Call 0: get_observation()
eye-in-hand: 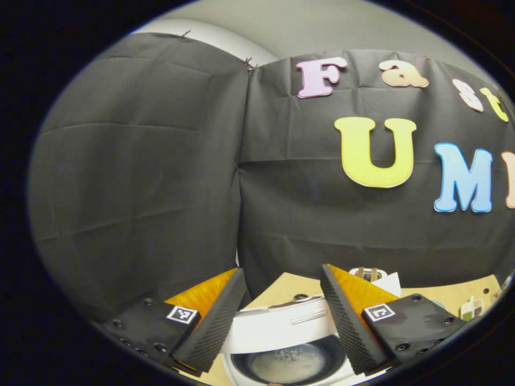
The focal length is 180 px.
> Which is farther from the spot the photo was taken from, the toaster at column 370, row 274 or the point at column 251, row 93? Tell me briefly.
The point at column 251, row 93, by depth.
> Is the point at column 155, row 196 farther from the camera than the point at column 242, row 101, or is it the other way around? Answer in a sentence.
That's the point at column 242, row 101.
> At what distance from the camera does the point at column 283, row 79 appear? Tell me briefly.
80.5 centimeters from the camera.
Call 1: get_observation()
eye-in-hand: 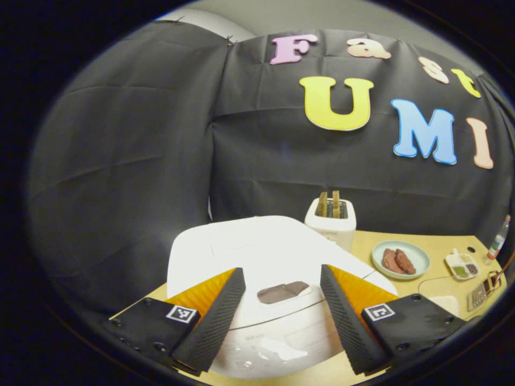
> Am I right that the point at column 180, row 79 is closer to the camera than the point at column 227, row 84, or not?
Yep
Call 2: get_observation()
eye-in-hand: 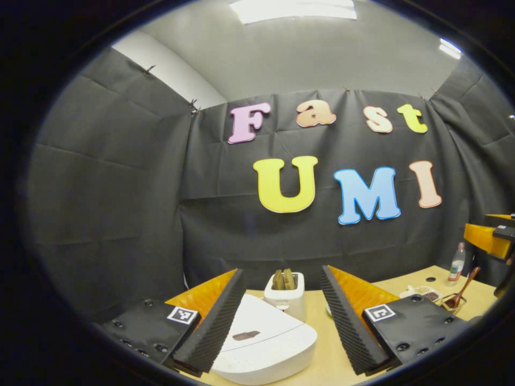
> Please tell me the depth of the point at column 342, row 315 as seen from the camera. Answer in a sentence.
It's 6.9 centimeters away.
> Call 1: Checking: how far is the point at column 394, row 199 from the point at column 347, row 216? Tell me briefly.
Around 38.2 centimeters, point to point.
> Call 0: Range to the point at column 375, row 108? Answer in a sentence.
It's 51.0 centimeters away.
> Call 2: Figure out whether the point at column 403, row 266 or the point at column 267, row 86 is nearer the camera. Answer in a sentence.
Pretty sure it's the point at column 403, row 266.
